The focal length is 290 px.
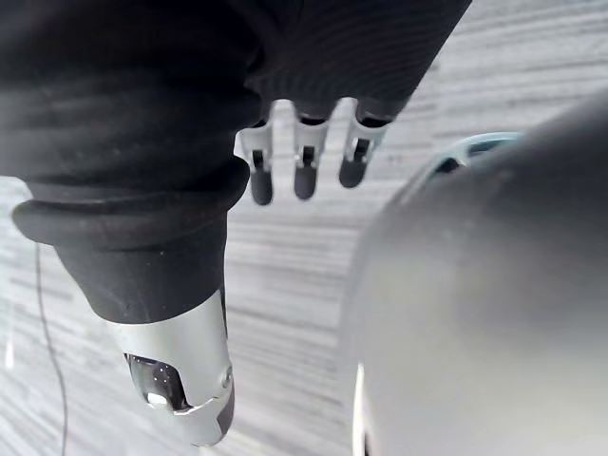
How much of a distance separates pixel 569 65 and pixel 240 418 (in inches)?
35.76

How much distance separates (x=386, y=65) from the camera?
73 millimetres

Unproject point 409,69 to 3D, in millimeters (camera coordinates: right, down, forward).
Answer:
(34, -51, 87)

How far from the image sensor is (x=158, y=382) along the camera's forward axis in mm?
68

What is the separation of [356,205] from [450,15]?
1.637 ft

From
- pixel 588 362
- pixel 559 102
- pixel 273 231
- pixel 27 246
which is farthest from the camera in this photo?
pixel 27 246

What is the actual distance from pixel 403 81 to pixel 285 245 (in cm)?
55.0

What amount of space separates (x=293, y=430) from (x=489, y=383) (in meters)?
0.606

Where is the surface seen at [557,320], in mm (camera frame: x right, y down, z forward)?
(100, 32, 110)

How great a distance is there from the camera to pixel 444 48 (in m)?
0.508

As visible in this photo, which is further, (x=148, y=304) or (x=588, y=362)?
(x=588, y=362)

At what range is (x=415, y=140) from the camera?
520 millimetres

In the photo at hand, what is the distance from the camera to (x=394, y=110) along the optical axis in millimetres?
113

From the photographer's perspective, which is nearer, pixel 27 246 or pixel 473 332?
pixel 473 332

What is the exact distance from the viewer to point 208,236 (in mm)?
61

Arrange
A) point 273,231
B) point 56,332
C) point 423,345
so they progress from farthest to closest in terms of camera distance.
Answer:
point 56,332 → point 273,231 → point 423,345

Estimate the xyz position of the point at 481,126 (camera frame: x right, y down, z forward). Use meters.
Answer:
(0.305, -0.184, 0.475)

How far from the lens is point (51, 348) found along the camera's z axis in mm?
1065

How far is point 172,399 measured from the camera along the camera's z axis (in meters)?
0.071

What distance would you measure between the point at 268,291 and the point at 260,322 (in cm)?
7.6

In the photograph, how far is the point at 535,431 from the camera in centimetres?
10.8

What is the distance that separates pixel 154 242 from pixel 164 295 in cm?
1.7

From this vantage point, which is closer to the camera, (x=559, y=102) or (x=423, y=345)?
(x=423, y=345)
